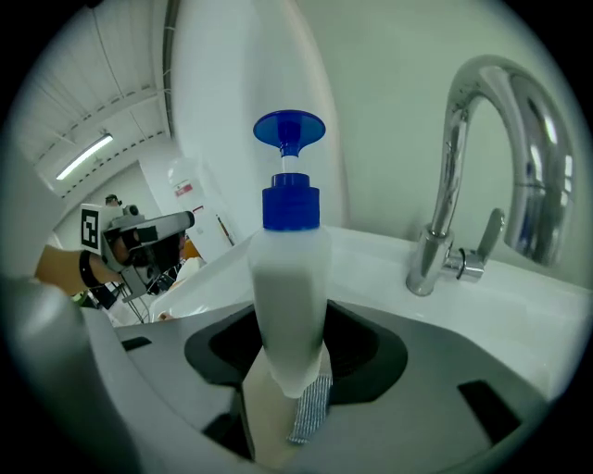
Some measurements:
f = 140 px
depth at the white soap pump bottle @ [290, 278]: 5.6cm
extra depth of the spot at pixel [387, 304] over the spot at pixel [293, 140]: 12.1cm
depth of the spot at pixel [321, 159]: 32.6cm
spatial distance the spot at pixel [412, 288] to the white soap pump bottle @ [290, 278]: 23.3cm
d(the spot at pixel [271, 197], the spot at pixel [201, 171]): 149.2cm
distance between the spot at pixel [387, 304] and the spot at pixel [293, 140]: 24.7cm
